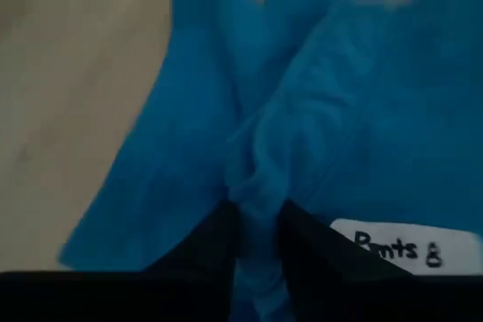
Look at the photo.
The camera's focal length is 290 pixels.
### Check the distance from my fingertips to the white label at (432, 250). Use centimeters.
6.7 cm

